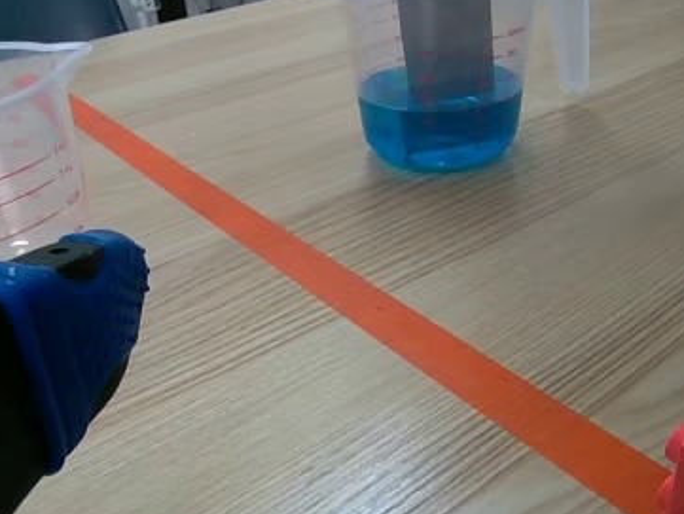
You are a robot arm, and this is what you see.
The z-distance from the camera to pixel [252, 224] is 0.32 metres.
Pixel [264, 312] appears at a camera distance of 0.27 metres.
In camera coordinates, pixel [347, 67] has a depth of 0.52 metres.
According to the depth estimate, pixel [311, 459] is 0.20 metres from the camera.
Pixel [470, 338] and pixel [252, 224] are 0.12 metres apart.
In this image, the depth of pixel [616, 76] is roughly 0.46 metres.
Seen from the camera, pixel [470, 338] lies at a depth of 0.24 metres.
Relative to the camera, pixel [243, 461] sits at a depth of 0.20 metres.
